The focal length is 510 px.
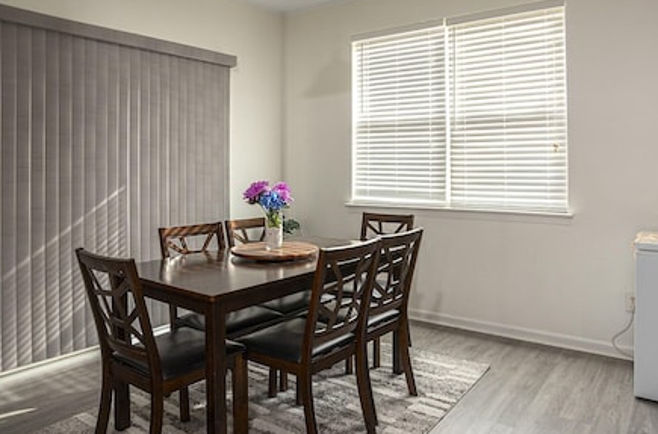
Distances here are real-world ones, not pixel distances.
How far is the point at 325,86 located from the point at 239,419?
3.12 m

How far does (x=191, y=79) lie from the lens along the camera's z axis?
3.96 metres

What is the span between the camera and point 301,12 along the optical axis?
469 centimetres

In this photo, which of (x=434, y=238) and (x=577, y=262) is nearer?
(x=577, y=262)

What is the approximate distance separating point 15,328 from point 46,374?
0.33m

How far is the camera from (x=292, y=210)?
4.90 m

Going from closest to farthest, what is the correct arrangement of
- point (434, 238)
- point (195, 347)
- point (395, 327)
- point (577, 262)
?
point (195, 347)
point (395, 327)
point (577, 262)
point (434, 238)

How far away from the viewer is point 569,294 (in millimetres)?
3467

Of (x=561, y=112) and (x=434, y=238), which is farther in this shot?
(x=434, y=238)

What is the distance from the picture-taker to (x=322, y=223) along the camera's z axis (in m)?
4.73

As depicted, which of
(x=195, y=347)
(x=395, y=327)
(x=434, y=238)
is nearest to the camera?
(x=195, y=347)

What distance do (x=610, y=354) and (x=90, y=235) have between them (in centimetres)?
352

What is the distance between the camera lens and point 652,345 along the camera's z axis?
2.68 meters

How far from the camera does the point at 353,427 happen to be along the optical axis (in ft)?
8.11

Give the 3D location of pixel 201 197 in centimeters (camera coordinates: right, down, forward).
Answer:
(-102, -17, 412)

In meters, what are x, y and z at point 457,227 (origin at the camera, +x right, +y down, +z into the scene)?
(1.00, 0.08, 3.92)

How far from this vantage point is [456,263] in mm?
3945

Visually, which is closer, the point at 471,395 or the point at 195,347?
the point at 195,347

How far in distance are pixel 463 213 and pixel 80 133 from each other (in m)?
2.76

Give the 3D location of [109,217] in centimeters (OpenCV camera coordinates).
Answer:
(-150, -1, 352)

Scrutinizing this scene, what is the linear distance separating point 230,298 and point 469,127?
8.43 ft

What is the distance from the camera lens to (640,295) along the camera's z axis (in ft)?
8.88

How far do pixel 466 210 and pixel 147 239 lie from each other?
238 cm
